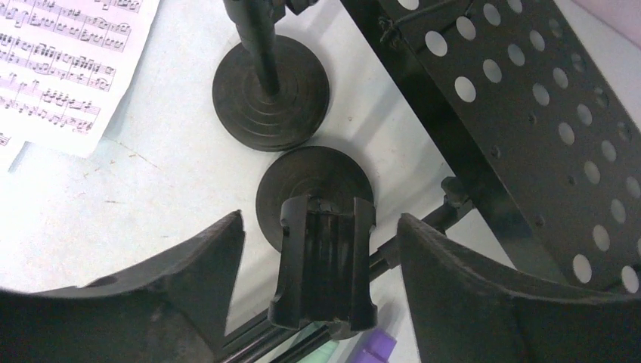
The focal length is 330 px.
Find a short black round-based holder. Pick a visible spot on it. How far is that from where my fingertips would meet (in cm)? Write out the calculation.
Where the fingertips would meet: pixel (319, 218), depth ≈ 14.9 cm
Short black round-based holder: pixel (314, 172), depth ≈ 30.2 cm
Forward = object depth − fingertip depth = 30.2 − 14.9 = 15.3 cm
Right of the fingertips ≈ -0.6 cm
Down from the fingertips ≈ -2.6 cm
Distance = √(forward² + right² + down²) = √(15.3² + (-0.6)² + (-2.6)²) = 15.5 cm
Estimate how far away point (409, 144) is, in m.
0.330
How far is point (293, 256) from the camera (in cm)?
12.2
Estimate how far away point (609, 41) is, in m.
0.351
